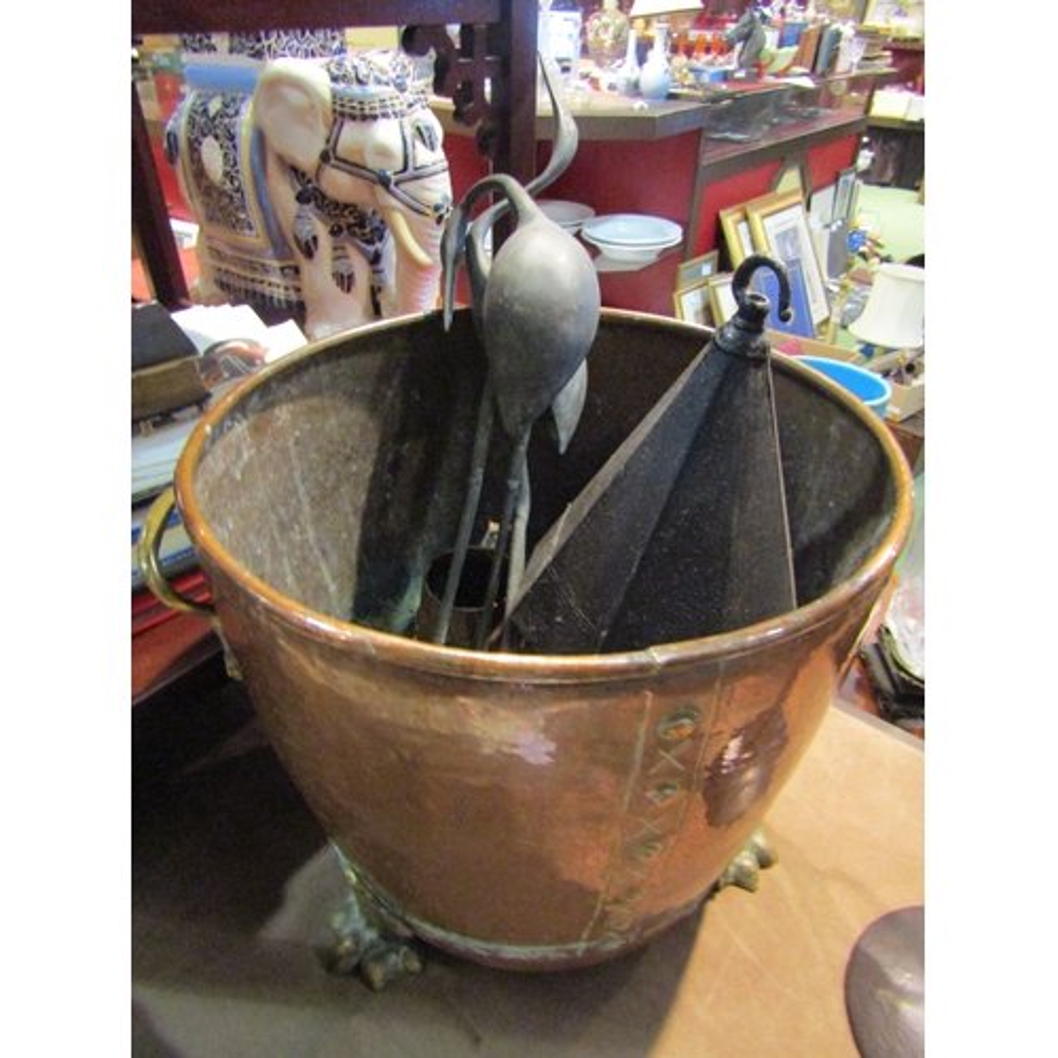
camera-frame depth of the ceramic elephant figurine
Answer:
About 104.2 centimetres.
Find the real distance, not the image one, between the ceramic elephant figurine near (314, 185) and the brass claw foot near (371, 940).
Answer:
About 65.0 centimetres.
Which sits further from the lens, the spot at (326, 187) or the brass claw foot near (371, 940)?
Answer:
The spot at (326, 187).
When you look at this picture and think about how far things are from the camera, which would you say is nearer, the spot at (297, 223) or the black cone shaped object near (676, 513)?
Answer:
The black cone shaped object near (676, 513).
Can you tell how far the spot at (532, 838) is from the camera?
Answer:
About 58.8 centimetres.
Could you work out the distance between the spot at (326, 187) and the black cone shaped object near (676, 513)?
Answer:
About 52.1 centimetres.
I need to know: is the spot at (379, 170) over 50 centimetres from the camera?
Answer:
Yep.
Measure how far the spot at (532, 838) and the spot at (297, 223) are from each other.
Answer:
About 68.2 centimetres.
